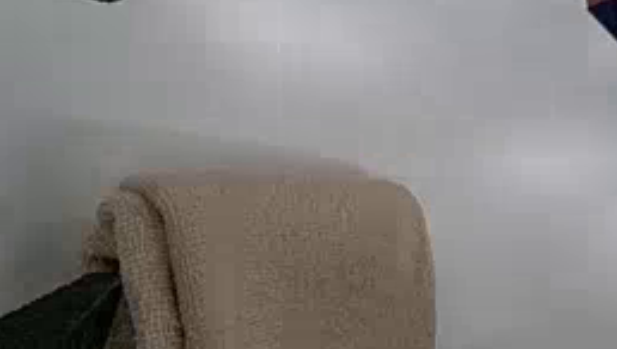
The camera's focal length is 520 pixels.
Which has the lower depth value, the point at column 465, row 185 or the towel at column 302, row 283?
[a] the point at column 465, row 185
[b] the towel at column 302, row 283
b
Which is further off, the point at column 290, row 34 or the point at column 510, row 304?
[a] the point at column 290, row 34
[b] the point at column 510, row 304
b
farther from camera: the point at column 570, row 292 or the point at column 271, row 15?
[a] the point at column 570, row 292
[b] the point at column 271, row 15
a
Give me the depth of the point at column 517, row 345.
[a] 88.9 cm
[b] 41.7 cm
b
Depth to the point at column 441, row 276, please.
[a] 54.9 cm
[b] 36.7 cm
b
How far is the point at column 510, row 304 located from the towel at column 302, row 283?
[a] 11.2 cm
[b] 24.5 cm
b
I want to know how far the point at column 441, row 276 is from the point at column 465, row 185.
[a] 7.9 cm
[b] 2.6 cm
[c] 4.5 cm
a
